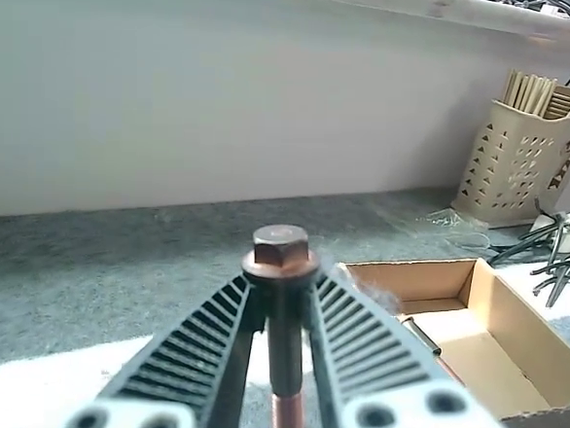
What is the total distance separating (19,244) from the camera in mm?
405

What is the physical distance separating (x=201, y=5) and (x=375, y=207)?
326mm

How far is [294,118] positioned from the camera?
1.695 feet

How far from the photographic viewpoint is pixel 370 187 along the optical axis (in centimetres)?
62.5

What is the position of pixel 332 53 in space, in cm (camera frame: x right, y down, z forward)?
(5.3, -18.1, 49.4)

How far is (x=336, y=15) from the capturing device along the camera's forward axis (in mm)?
473

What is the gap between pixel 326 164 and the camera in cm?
57.2

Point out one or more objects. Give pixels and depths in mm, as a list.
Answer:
- copper-coloured hex bolt (281,256): 108 mm

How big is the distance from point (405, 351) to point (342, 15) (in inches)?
18.14

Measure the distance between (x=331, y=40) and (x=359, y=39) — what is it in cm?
3.7

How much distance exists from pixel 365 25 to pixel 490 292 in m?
0.31

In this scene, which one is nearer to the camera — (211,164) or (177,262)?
(177,262)

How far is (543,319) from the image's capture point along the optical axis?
351 millimetres

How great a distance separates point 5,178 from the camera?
0.42 metres

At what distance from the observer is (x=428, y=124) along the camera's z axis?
23.98 inches

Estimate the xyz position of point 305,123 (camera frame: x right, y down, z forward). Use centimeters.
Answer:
(2.5, -11.0, 52.7)

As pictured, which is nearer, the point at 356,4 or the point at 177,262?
the point at 177,262

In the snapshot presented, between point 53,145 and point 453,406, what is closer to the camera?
point 453,406
